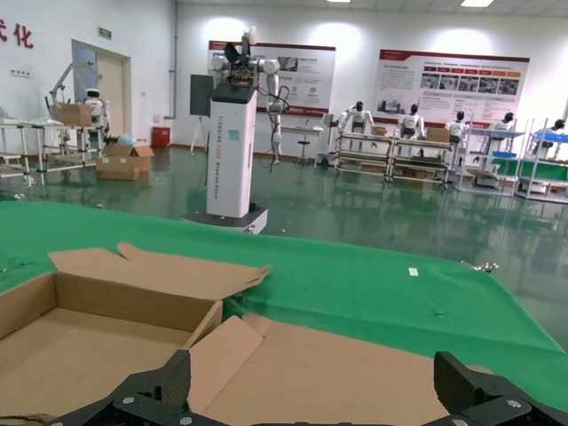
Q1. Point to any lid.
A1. (337,372)

